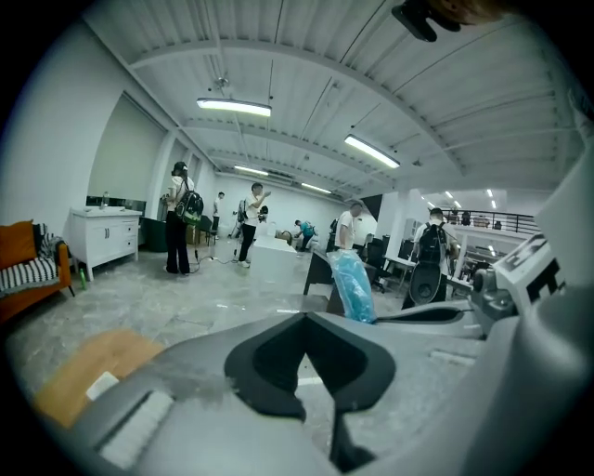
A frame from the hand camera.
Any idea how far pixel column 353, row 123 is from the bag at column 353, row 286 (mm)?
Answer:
Approximately 2641 mm
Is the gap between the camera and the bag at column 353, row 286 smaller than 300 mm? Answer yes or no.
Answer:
Yes
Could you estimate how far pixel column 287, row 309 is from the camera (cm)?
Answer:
Approximately 158.6 cm
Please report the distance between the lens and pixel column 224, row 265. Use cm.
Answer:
Approximately 240.6 cm
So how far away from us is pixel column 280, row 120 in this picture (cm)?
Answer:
Approximately 203.2 cm
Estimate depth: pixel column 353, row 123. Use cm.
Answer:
Approximately 176.1 cm
